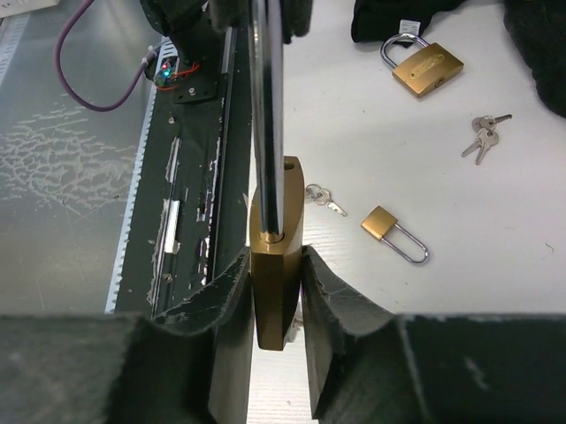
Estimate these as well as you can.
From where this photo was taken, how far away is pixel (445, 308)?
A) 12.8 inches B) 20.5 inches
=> A
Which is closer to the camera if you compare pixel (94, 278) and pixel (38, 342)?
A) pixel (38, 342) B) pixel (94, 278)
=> A
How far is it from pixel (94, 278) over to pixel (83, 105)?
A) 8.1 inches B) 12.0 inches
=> B
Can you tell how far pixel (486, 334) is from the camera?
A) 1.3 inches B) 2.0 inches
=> A
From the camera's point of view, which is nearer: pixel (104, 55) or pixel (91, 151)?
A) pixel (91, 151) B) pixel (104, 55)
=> A
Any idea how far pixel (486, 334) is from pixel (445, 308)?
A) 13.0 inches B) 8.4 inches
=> A
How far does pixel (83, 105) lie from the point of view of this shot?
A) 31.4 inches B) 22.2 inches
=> B
